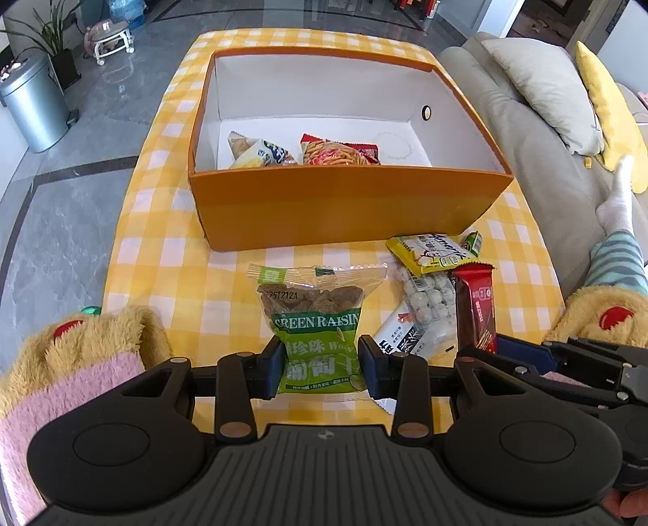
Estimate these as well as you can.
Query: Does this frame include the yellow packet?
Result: Yes.
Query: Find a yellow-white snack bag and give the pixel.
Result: (x=259, y=154)
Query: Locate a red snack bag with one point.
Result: (x=336, y=152)
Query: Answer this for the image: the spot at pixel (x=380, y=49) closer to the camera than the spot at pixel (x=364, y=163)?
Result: No.
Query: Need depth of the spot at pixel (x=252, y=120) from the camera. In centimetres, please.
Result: 36.9
